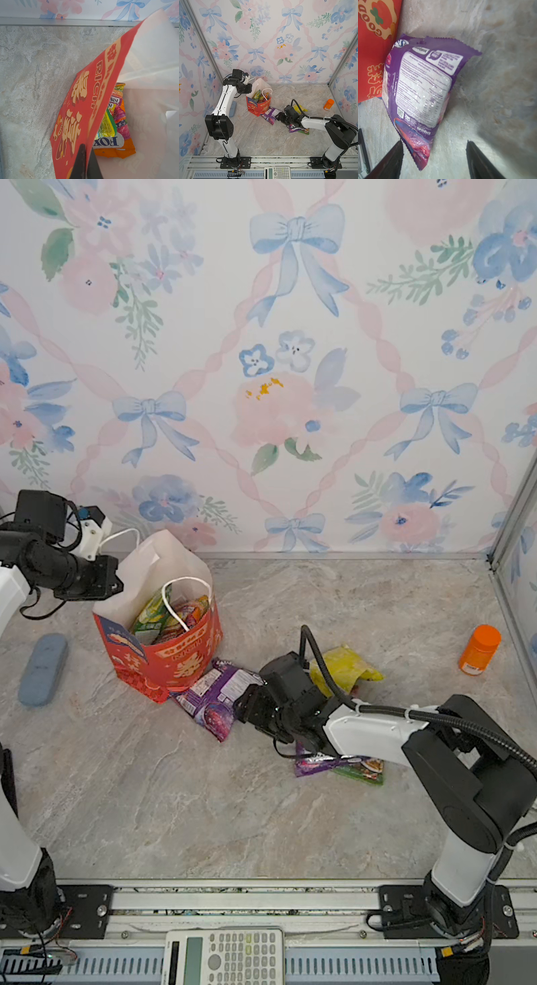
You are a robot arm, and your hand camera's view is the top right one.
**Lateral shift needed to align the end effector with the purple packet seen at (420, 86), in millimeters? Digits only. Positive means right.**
-12

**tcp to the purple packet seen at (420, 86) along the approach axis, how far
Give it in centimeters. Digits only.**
2.4

